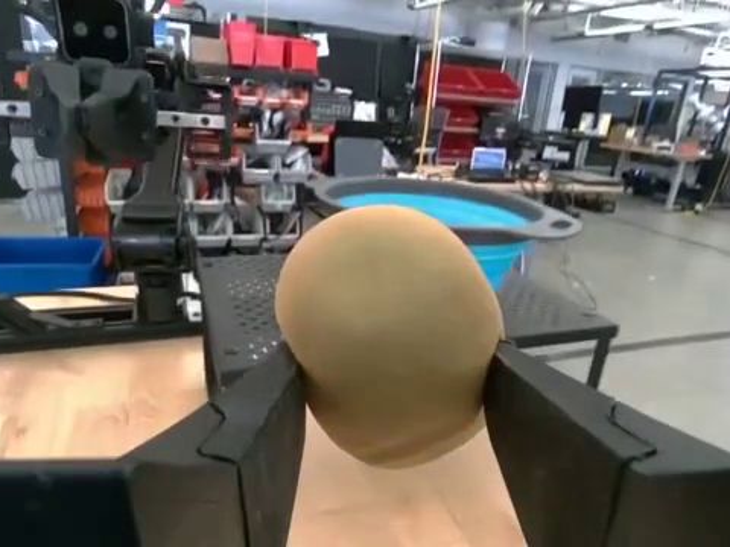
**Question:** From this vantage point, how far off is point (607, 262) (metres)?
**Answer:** Approx. 4.250 metres

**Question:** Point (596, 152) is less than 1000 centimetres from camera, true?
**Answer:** Yes

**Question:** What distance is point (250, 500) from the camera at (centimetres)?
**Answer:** Approx. 6.3 centimetres

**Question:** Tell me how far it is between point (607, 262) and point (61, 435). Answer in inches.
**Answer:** Approx. 176.2 inches

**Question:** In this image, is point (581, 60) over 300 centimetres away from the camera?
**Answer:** Yes

